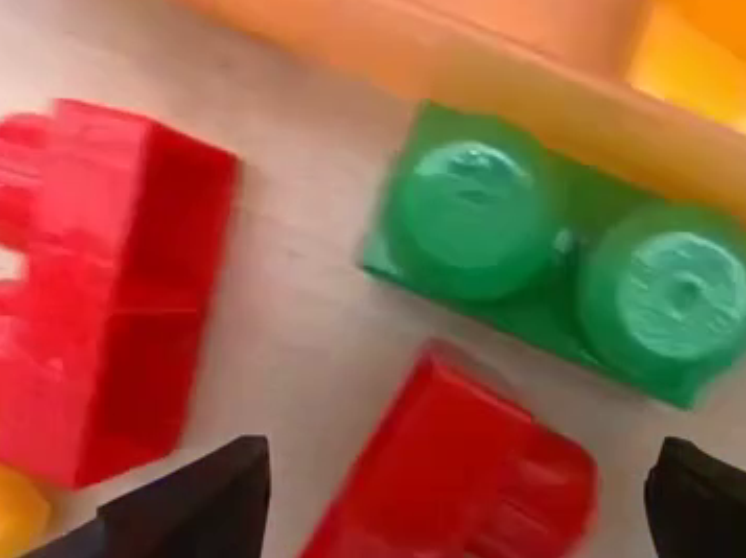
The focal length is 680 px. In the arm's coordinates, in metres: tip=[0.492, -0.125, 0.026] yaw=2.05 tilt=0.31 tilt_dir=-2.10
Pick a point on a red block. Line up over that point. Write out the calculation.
Red block: pixel (429, 529)
Going straight down, the gripper lands at: (464, 451)
Gap right in the picture ≈ -0.006 m
Gap up in the picture ≈ -0.014 m
Picture right, in the arm's axes = (cos(yaw), sin(yaw)) = (cos(2.05), sin(2.05)) = (-0.461, 0.887)
Picture up, in the arm's axes = (-sin(yaw), cos(yaw)) = (-0.887, -0.461)
Move = gap right * picture right + gap up * picture up = -0.006 * (-0.461, 0.887) + (-0.014) * (-0.887, -0.461) = (0.015, 0.001) m
New position = tip + move = (0.492, -0.125) + (0.015, 0.001) = (0.507, -0.124) m
Distance to move = sqrt(0.015^2 + 0.001^2) = 0.015 m
Lined up to begin with (within 0.02 m)? 0.015 < 0.02, so yes
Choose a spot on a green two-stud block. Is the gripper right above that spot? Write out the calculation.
Green two-stud block: pixel (575, 247)
Going straight down, the gripper lands at: (464, 451)
Gap right in the picture ≈ 0.018 m
Gap up in the picture ≈ 0.035 m
Picture right, in the arm's axes = (cos(yaw), sin(yaw)) = (cos(2.05), sin(2.05)) = (-0.461, 0.887)
Picture up, in the arm's axes = (-sin(yaw), cos(yaw)) = (-0.887, -0.461)
Move = gap right * picture right + gap up * picture up = 0.018 * (-0.461, 0.887) + 0.035 * (-0.887, -0.461) = (-0.039, 0.000) m
New position = tip + move = (0.492, -0.125) + (-0.039, 0.000) = (0.453, -0.125) m
Distance to move = sqrt((-0.039)^2 + 0.000^2) = 0.039 m
Lined up (within 0.02 m)? 0.039 >= 0.02, so no
